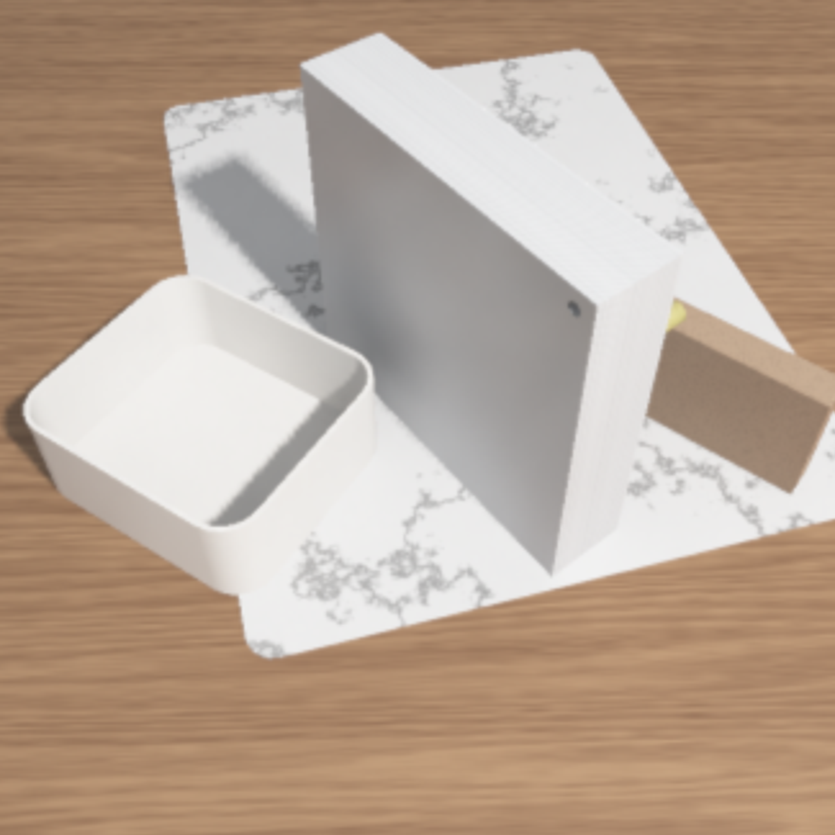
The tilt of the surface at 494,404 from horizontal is 90 degrees.
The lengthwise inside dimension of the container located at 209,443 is 11.8 centimetres.
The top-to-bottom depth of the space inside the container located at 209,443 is 4.6 centimetres.
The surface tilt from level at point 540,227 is 0 degrees.
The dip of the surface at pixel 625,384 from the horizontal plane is 90 degrees.
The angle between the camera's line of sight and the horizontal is 52 degrees.
